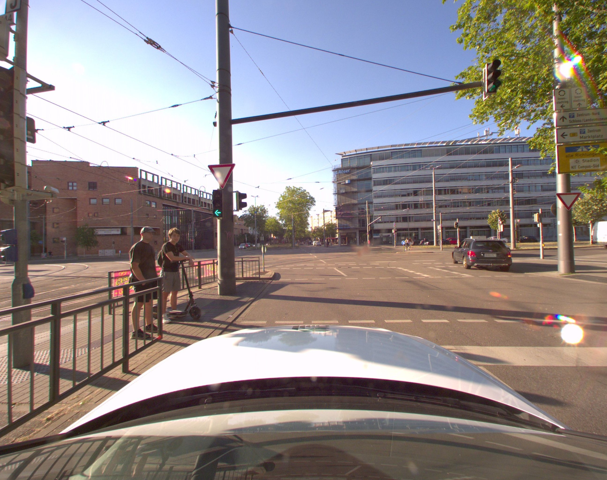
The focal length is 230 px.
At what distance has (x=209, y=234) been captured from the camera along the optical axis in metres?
77.6

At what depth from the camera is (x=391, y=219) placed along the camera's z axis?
58.6 meters

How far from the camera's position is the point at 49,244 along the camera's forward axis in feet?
165

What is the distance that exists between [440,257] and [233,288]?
17.6 meters

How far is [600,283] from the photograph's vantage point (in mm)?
7647

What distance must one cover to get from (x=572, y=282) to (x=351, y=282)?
7.59 meters

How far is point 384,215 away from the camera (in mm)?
58979

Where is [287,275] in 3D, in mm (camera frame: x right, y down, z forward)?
(-965, 1715, 10653)

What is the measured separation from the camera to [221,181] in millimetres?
6891

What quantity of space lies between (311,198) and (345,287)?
6661 centimetres

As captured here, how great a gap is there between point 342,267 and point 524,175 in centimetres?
6925

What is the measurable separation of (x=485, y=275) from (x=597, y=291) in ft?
10.7

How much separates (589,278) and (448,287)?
5.95 metres

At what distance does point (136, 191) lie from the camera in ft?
174

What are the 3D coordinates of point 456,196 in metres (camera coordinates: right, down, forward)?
(37.15, -10.43, 56.86)

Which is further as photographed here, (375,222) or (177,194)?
(177,194)

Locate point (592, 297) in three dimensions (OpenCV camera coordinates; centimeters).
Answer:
(745, 152, 595)

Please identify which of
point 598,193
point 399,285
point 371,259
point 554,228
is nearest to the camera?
point 399,285

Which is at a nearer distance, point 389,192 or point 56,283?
point 56,283

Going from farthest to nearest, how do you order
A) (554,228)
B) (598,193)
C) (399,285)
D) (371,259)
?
(554,228)
(371,259)
(598,193)
(399,285)

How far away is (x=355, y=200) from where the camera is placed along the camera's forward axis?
62181 mm

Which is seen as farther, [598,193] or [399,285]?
[598,193]

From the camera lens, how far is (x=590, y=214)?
82.9ft
